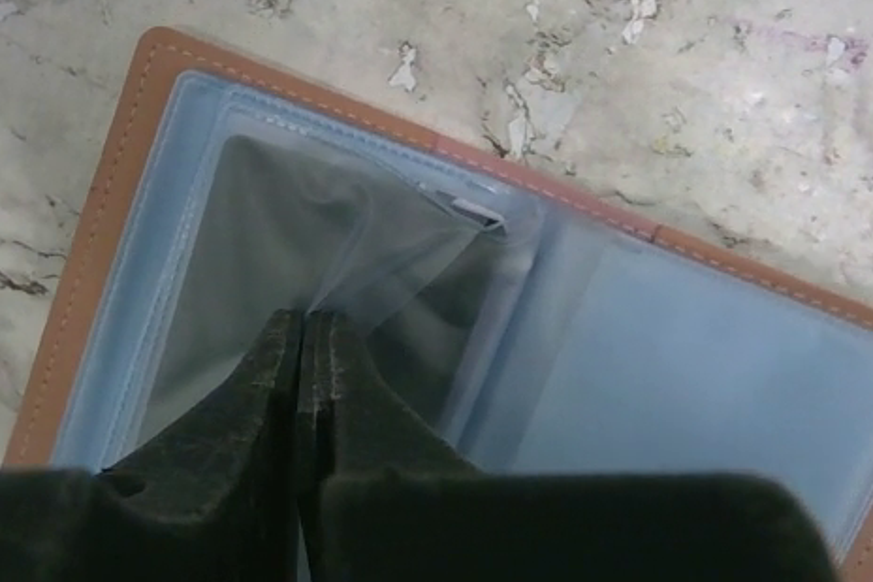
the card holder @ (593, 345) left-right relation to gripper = right
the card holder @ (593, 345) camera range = 6.0in
